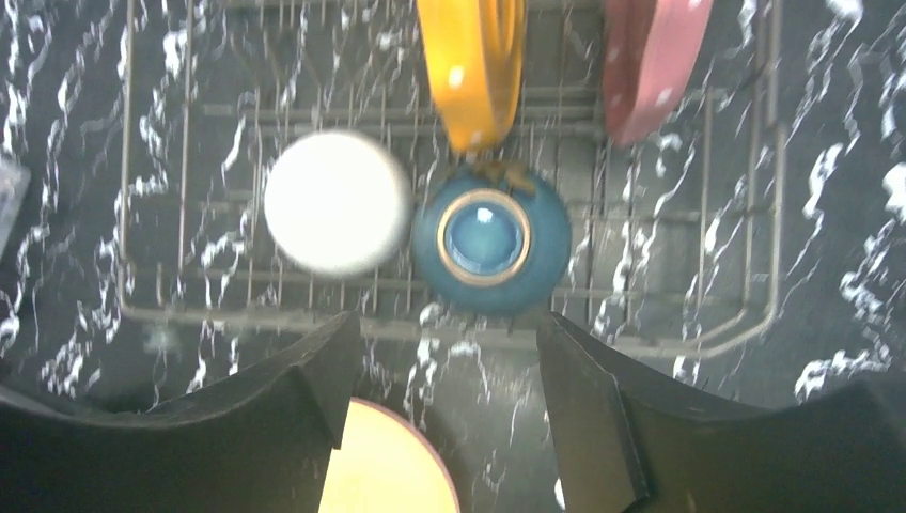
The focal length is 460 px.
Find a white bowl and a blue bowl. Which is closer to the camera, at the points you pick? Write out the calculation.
White bowl: at (338, 191), depth ≈ 34.2 cm
Blue bowl: at (491, 230), depth ≈ 30.1 cm
Depths: 30.1 < 34.2
Closer to the camera: blue bowl
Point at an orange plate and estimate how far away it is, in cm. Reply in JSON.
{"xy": [473, 29], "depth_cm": 21.0}
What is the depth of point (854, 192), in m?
0.331
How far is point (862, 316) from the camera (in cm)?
33.1
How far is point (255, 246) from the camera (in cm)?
41.6
